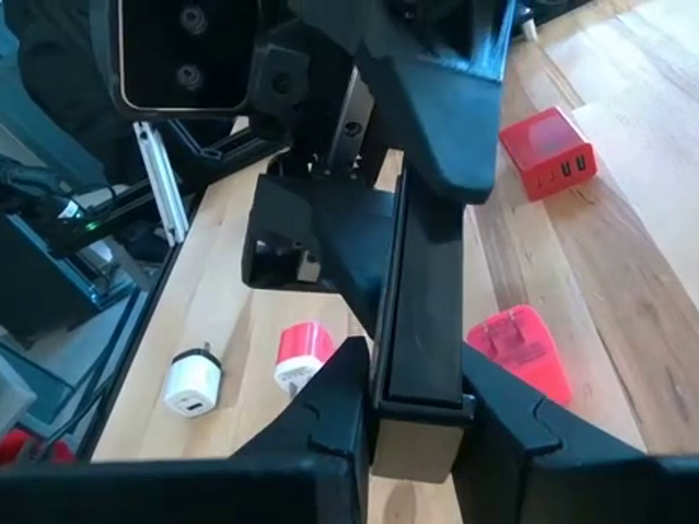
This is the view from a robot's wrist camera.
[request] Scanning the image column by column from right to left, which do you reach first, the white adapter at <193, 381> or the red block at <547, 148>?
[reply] the red block
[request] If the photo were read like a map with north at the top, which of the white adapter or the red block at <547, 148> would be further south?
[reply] the white adapter
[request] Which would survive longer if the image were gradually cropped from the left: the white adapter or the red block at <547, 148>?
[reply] the red block
